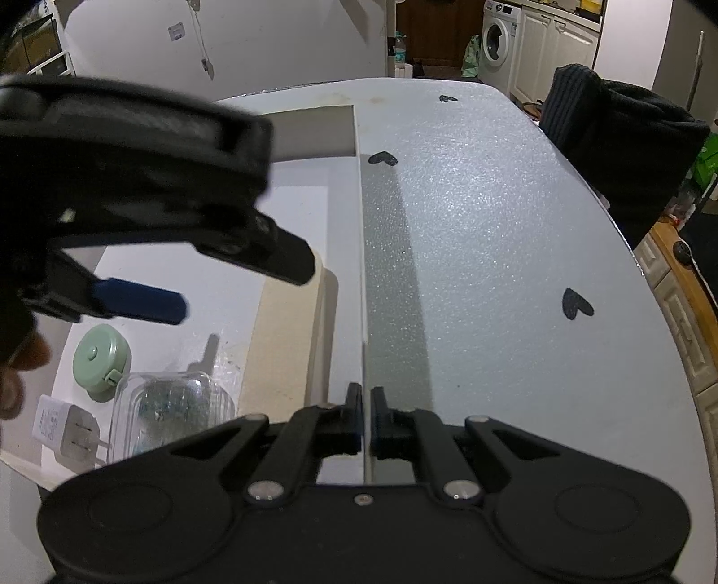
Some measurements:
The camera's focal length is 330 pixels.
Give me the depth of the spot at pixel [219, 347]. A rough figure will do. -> It's roughly 190 millimeters from the lens.
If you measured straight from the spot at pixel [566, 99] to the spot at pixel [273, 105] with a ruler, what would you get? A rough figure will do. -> They're about 389 millimeters apart.
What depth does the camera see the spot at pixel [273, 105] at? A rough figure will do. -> 391 millimeters or so.
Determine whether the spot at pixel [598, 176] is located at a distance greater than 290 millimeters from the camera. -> yep
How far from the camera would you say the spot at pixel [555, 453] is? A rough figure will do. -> Somewhere near 60 millimeters.
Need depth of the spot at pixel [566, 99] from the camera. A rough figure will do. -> 291 millimeters from the camera.
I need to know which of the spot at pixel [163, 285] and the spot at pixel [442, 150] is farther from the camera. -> The spot at pixel [442, 150] is farther.
